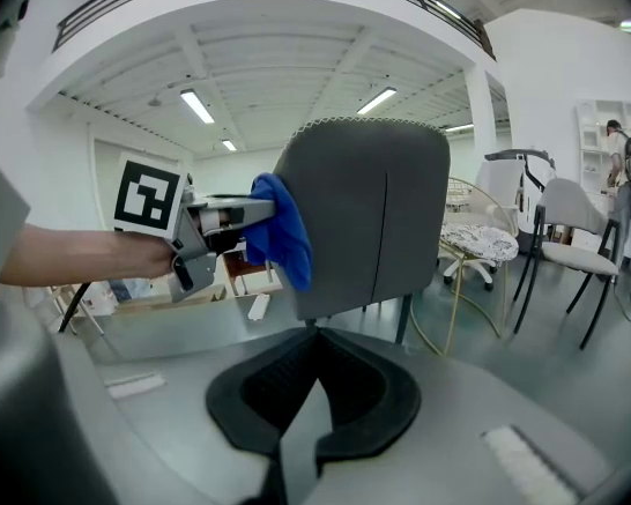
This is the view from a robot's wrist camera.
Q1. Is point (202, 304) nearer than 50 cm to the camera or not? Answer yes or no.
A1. No

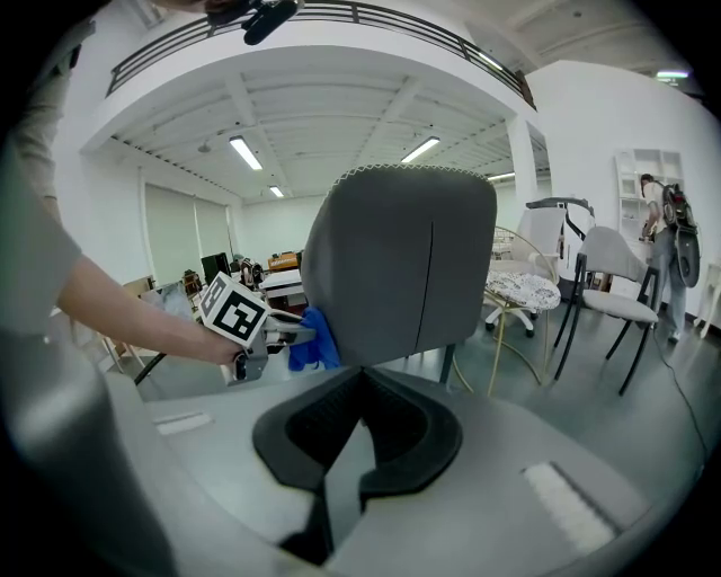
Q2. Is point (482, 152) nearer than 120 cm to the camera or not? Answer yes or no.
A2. No

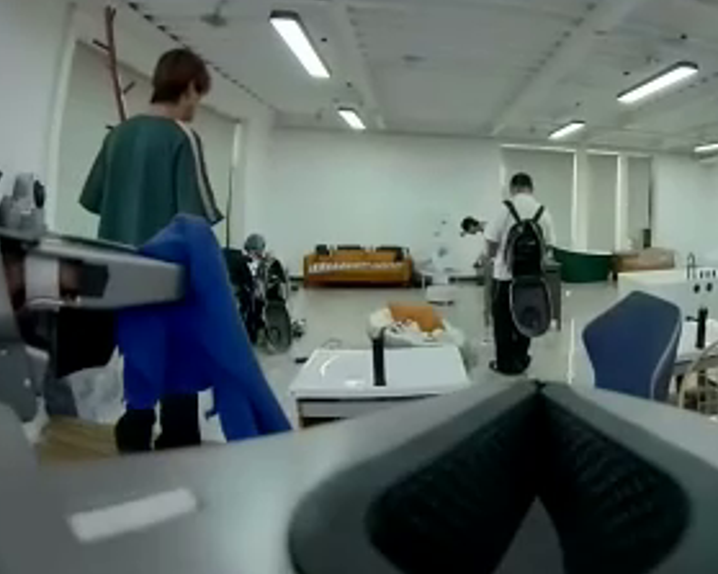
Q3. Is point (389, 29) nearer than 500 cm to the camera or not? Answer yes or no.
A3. Yes

